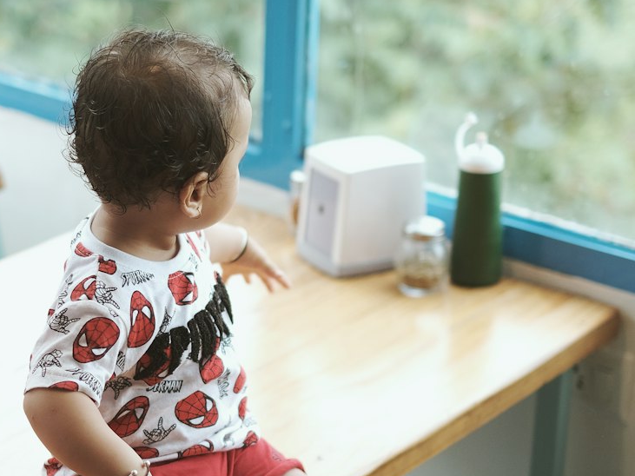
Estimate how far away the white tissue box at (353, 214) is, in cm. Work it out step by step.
Endpoints: (359, 136), (359, 275)
Real size ≈ 19.6 cm
Apparent size = 275 - 136 = 139 px
Focal length ≈ 1360 px
Depth = focal length × real size / apparent size = 1360 × 19.6 / 139 = 191.8 cm
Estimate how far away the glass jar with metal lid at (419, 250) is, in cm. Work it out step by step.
Endpoints: (421, 215), (421, 296)
Real size ≈ 11.3 cm
Apparent size = 296 - 215 = 81 px
Depth = focal length × real size / apparent size = 1360 × 11.3 / 81 = 189.7 cm
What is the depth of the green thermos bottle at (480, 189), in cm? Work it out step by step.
Endpoints: (473, 113), (469, 287)
Real size ≈ 24.1 cm
Apparent size = √((473 - 469)² + (287 - 113)²) = 174 px
Depth = focal length × real size / apparent size = 1360 × 24.1 / 174 = 188.4 cm
